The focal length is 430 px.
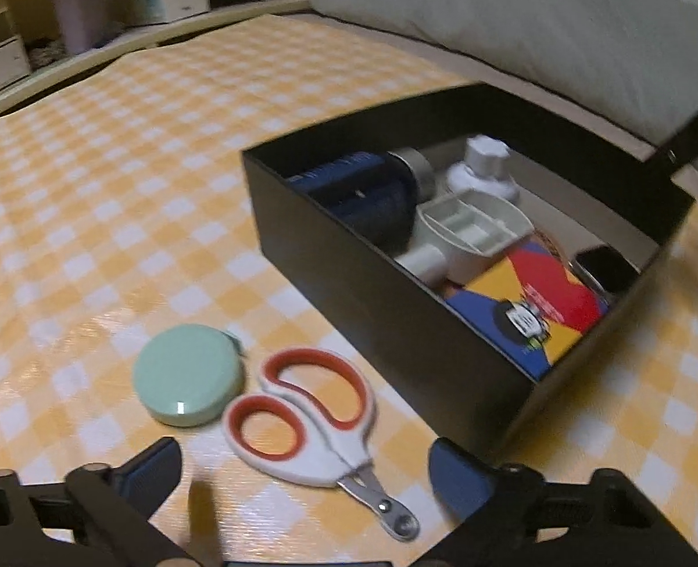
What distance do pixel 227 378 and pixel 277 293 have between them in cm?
6.3

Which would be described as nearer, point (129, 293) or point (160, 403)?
point (160, 403)

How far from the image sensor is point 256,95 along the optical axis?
1.281ft

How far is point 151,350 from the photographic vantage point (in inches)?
7.13

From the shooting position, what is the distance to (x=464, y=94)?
28.3 cm

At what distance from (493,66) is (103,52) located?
1.772 ft

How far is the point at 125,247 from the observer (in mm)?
245

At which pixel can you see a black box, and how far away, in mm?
(364,279), 164 mm

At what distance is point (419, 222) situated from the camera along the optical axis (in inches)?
8.50

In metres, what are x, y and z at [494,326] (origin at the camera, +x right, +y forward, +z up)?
(0.061, 0.174, -0.017)

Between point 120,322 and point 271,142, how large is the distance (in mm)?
122

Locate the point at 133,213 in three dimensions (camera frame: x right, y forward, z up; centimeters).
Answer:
(-14.5, 26.7, 5.1)

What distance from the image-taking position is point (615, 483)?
0.080 meters

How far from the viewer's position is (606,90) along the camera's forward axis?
0.420m

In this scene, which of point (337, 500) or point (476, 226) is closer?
point (337, 500)

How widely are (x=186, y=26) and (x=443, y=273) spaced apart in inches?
23.54

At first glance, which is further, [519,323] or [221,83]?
[221,83]

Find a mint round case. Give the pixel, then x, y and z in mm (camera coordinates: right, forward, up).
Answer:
(188, 376), at (-67, 171, -38)

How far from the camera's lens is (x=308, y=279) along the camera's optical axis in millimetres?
208
